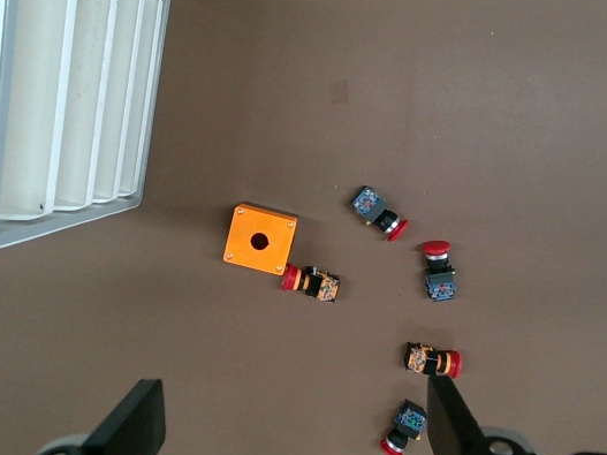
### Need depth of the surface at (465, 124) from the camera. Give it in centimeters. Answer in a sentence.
The surface at (465, 124) sits 58.1 cm from the camera.

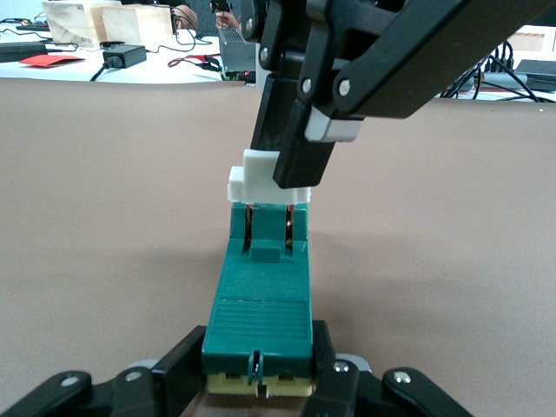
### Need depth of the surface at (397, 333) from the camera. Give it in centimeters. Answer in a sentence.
The surface at (397, 333) sits 16.5 cm from the camera.

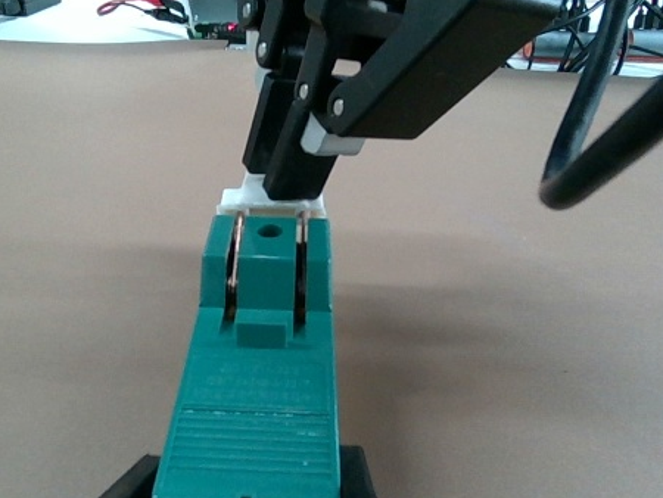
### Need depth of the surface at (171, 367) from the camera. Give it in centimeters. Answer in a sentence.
The surface at (171, 367) sits 19.0 cm from the camera.

